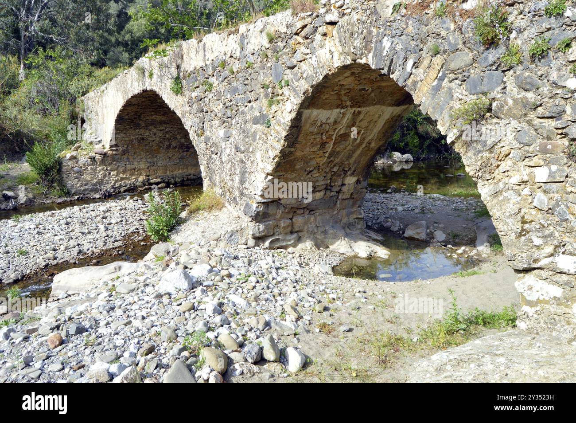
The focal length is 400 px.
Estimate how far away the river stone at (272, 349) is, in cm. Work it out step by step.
Edge pixels: (270, 334), (272, 361)
Actual size ≈ 23.3 cm
Size in the image = √((272 − 270)² + (361 − 334)²) = 27 px
Depth = focal length × actual size ÷ size in the image = 400 × 23.3 ÷ 27 = 345.2 cm
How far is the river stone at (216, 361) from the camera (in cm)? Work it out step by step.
Edge pixels: (201, 350), (227, 369)
Actual size ≈ 24.8 cm
Size in the image = √((227 − 201)² + (369 − 350)²) = 32 px
Depth = focal length × actual size ÷ size in the image = 400 × 24.8 ÷ 32 = 310.0 cm
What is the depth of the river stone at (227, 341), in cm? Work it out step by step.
Edge pixels: (221, 334), (236, 350)
Actual size ≈ 19.4 cm
Size in the image = √((236 − 221)² + (350 − 334)²) = 22 px
Depth = focal length × actual size ÷ size in the image = 400 × 19.4 ÷ 22 = 352.7 cm
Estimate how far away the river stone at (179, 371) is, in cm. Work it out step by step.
Edge pixels: (162, 381), (196, 381)
Actual size ≈ 25.1 cm
Size in the image = 196 − 162 = 34 px
Depth = focal length × actual size ÷ size in the image = 400 × 25.1 ÷ 34 = 295.3 cm
